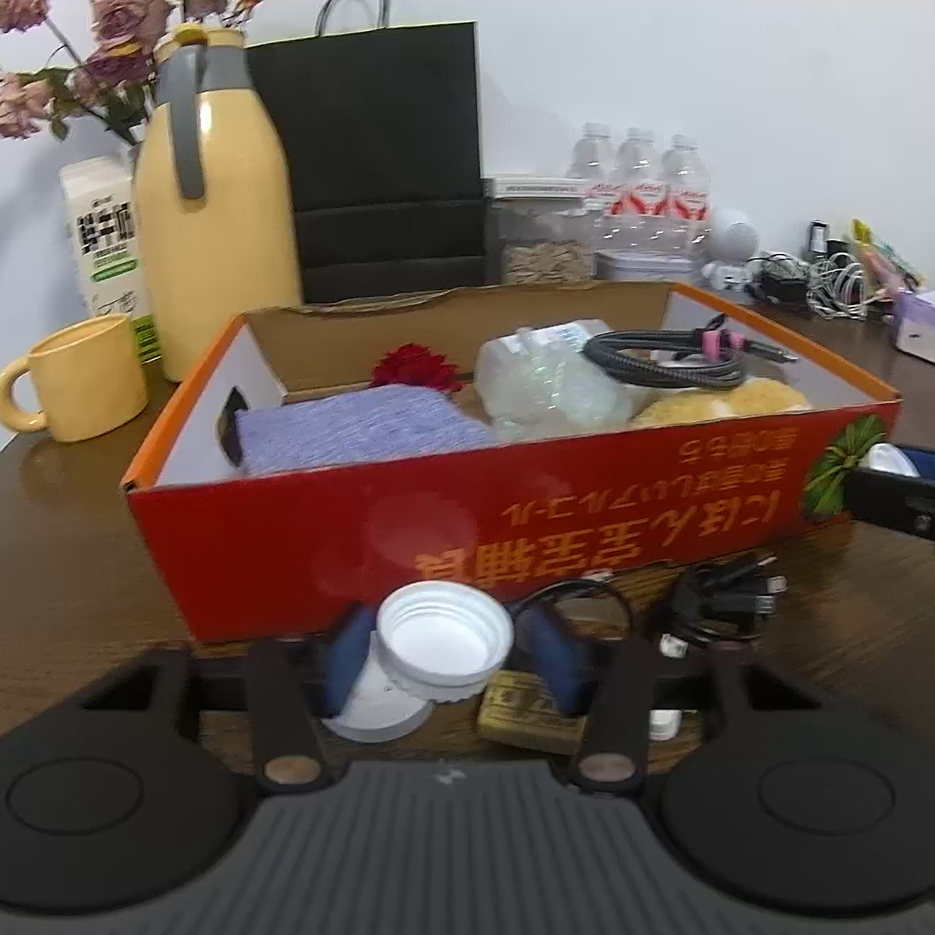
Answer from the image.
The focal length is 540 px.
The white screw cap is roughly 40 mm across.
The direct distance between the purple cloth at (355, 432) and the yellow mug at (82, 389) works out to 256 mm.
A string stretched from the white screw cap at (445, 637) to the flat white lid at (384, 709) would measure 29 mm.
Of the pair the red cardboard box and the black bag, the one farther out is the black bag.
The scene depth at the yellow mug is 328 mm.
